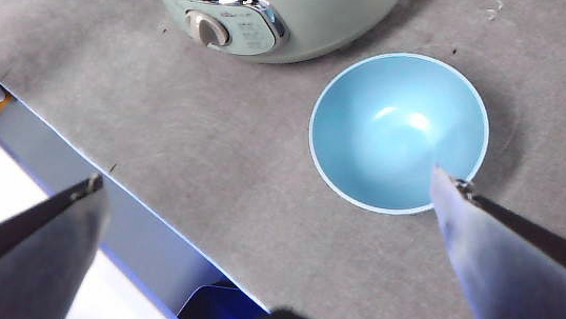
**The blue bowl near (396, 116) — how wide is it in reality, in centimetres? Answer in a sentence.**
The width across the blue bowl near (396, 116) works out to 11.9 centimetres.

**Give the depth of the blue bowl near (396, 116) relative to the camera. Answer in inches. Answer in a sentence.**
The camera sees the blue bowl near (396, 116) at a depth of 14.9 inches.

